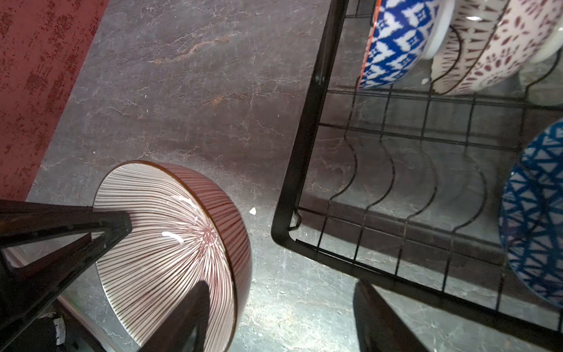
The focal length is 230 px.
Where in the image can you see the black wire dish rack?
[305,135]

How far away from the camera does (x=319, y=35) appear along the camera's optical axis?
0.985 feet

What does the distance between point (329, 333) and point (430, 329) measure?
0.092 meters

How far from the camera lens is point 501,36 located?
0.142 meters

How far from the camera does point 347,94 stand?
0.274 metres

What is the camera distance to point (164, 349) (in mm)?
65

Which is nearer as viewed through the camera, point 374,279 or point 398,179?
point 374,279

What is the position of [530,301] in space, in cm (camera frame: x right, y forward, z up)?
(20.4, 19.6, -9.6)

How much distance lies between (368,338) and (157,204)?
14.5 cm

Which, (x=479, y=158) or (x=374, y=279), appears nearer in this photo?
(x=374, y=279)

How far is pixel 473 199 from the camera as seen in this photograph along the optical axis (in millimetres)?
218

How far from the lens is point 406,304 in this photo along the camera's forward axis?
0.735 ft

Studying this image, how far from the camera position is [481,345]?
202 millimetres

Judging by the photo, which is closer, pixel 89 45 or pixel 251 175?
pixel 251 175

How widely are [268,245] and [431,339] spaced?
0.573ft

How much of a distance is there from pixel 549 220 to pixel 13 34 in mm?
838

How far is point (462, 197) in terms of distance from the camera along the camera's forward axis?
0.221 m

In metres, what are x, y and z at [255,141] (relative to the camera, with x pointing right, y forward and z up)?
(-0.036, 0.309, 0.045)
